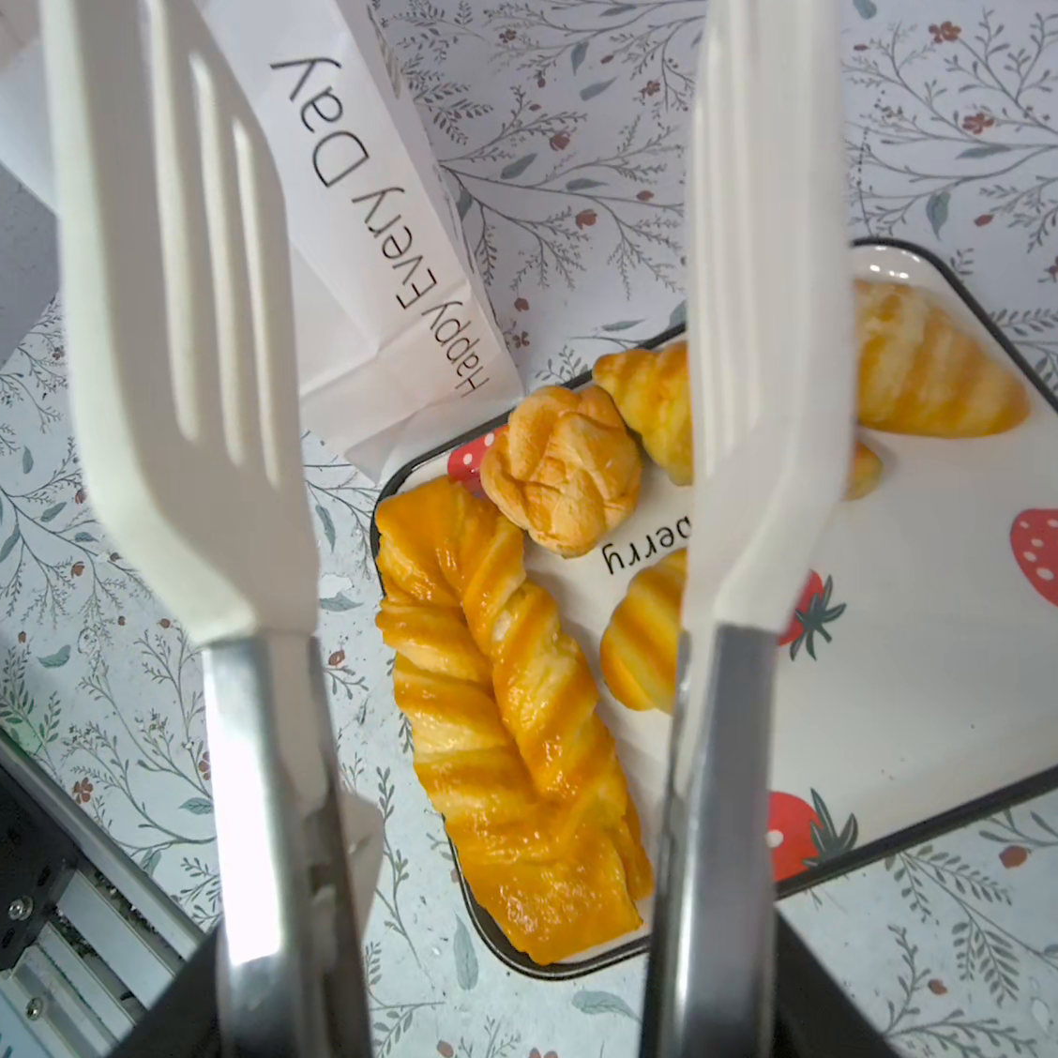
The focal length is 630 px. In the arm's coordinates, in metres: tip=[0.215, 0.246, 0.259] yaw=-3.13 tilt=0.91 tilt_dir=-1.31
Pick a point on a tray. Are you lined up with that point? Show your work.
Tray: at (975, 665)
Spot straight below the gripper: (643, 819)
Offset right in the image ~ 0.156 m
Offset up in the image ~ 0.060 m
Image right, in the arm's axes = (cos(yaw), sin(yaw)) = (cos(-3.13), sin(-3.13)) = (-1.000, -0.012)
Image up, in the arm's axes = (-sin(yaw), cos(yaw)) = (0.012, -1.000)
Move = offset right * image right + offset up * image up = 0.156 * (-1.000, -0.012) + 0.060 * (0.012, -1.000) = (-0.155, -0.062) m
Goal = tip + move = (0.215, 0.246) + (-0.155, -0.062) = (0.060, 0.184) m
Length of the move = sqrt((-0.155)**2 + (-0.062)**2) = 0.167 m
Lined up (within 0.02 m)? 0.167 >= 0.02, so no
